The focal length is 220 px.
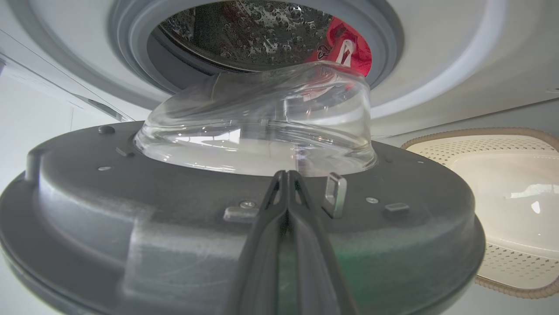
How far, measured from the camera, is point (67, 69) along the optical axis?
231 mm

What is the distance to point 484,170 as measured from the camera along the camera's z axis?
1.349ft

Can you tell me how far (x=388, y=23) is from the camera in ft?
0.61

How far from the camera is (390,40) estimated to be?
0.21 m

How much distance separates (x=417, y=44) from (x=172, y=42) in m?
0.30

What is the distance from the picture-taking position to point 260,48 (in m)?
0.40

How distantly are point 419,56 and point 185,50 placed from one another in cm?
30.6

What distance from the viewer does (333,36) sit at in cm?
30.8

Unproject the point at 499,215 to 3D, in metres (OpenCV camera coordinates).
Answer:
(0.407, 0.075, 0.382)

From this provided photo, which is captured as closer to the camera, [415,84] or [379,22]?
[379,22]

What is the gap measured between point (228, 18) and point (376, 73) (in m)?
0.28

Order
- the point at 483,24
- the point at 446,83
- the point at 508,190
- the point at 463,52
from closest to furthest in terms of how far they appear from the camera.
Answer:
the point at 483,24
the point at 463,52
the point at 446,83
the point at 508,190

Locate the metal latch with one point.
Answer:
(334, 194)

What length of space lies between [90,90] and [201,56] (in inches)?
6.21

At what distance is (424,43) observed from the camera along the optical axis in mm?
206

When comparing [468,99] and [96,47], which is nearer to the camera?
[96,47]

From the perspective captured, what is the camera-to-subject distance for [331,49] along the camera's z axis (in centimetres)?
32.8

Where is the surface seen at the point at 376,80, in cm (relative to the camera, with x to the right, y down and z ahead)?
(12.9, -12.4, 28.4)
